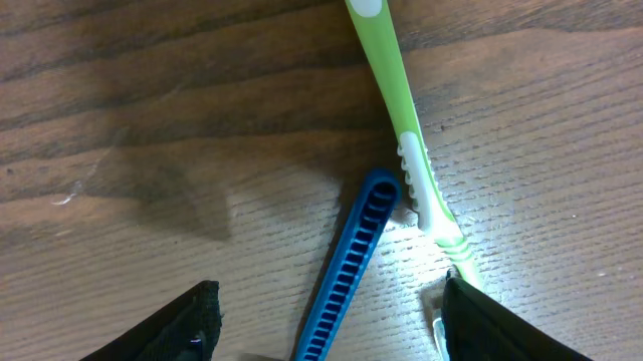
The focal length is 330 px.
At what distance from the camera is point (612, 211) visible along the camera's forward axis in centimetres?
11.6

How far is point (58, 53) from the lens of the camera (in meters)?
0.10

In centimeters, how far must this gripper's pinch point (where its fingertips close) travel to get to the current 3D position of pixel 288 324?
4.8

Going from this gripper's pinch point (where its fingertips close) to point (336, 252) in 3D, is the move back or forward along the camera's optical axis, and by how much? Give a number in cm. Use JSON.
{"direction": "forward", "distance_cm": 2.1}

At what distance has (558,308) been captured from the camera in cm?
13.3

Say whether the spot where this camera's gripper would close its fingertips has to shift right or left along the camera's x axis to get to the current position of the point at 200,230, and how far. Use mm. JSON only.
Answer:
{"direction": "left", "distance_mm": 44}

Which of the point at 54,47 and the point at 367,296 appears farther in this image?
the point at 367,296

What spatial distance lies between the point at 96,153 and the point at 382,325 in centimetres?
12.4

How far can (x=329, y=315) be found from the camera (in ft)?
0.40

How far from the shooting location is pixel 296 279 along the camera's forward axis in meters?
0.13

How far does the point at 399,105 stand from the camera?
0.298 ft

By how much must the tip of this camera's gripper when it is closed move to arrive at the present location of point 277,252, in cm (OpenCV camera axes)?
(-1.6, -0.7, 2.6)

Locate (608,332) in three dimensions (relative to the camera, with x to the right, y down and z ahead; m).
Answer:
(0.122, 0.065, 0.138)

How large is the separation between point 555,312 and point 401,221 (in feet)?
0.27

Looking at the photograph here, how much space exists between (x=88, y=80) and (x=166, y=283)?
0.08m

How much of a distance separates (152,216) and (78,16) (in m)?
0.06

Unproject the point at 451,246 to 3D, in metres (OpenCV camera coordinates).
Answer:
(0.042, 0.022, 0.108)

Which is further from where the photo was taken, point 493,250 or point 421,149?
point 493,250

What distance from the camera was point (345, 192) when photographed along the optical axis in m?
0.11

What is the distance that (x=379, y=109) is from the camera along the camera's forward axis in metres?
0.10

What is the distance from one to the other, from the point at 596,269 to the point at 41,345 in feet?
0.75

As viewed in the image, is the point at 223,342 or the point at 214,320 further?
the point at 223,342

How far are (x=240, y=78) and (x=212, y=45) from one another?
1.2cm

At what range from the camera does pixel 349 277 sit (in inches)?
4.56

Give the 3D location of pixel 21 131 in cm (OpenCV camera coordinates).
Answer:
(-9.7, -1.6, 10.4)
